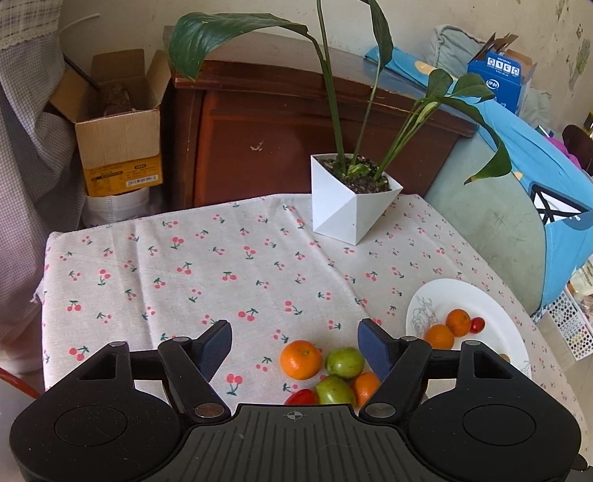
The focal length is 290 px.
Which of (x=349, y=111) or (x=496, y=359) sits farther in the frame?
(x=349, y=111)

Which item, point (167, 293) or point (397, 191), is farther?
point (397, 191)

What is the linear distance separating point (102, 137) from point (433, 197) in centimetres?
59.7

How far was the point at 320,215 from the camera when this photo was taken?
1.143ft

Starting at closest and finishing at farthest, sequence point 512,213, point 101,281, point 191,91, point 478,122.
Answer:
point 478,122, point 101,281, point 191,91, point 512,213

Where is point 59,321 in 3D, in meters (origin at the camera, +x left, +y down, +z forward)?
(0.202, 0.065, 0.181)

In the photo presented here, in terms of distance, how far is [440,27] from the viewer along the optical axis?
19.45 inches

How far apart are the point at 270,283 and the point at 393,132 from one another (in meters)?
0.274

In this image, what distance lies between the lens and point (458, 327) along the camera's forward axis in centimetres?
27.3

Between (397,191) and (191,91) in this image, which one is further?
(397,191)

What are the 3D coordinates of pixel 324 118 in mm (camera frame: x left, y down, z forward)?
(-32, -142, 318)

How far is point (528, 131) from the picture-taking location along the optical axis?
354mm

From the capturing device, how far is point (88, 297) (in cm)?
20.8

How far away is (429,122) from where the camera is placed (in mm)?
371

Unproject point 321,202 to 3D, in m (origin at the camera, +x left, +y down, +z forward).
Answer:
(-0.029, -0.046, 0.340)

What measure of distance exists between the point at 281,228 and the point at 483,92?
0.986 feet

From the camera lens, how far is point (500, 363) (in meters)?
0.068

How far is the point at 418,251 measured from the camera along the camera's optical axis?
1.292 ft

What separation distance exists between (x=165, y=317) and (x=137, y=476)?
0.685 ft

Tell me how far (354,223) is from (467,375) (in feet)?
0.897

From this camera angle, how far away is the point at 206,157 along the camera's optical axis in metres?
0.296

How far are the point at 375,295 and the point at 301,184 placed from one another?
0.175 m

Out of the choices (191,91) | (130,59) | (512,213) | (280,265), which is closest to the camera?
(191,91)
